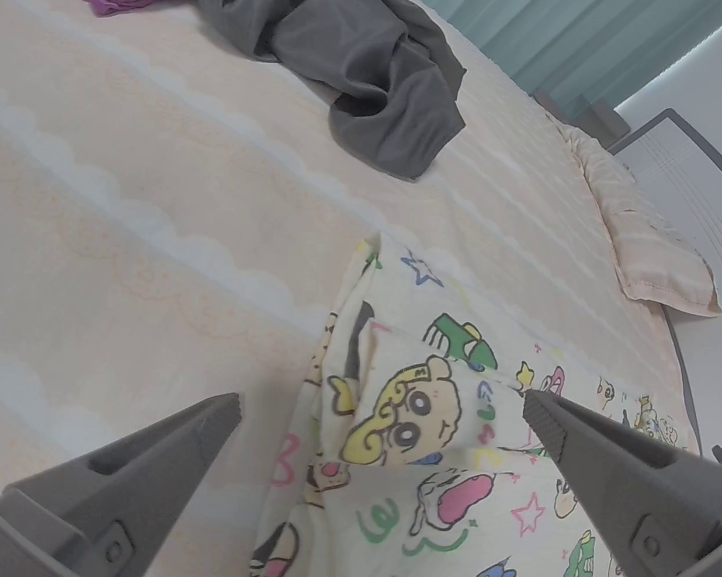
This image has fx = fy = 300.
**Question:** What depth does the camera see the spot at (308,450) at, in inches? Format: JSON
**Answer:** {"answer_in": 4.2}

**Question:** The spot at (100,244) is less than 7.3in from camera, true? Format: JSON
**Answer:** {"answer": true}

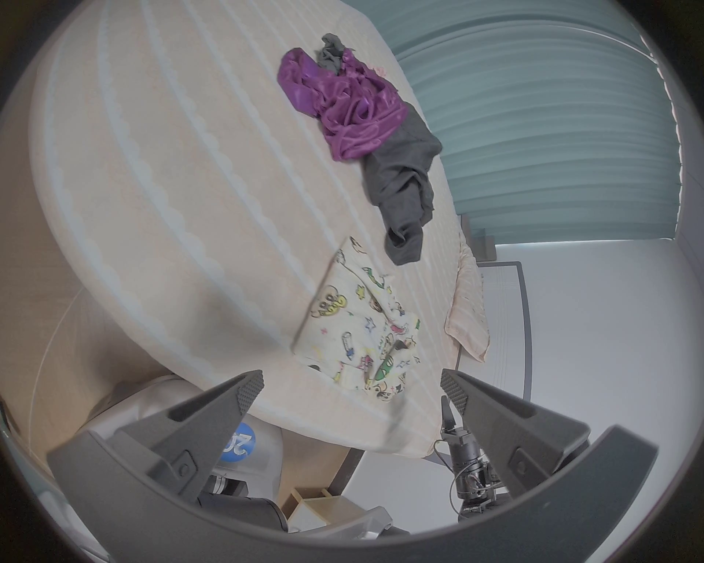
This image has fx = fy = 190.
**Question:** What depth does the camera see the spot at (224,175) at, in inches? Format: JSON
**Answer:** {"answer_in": 6.2}

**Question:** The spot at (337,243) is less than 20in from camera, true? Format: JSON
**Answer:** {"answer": true}

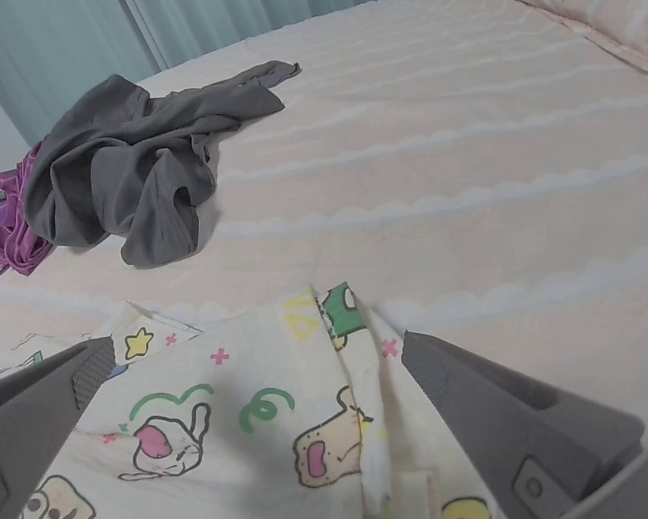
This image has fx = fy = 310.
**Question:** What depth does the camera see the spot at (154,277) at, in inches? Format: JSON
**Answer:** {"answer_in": 8.8}

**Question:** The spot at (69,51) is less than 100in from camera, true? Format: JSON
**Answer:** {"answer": true}

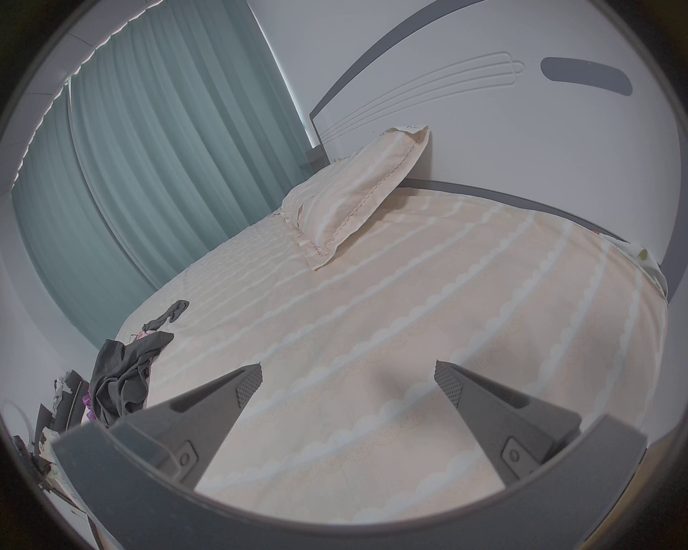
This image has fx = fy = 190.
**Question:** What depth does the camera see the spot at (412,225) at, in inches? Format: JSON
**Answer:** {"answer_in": 14.9}

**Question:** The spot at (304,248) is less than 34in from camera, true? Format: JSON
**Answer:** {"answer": true}

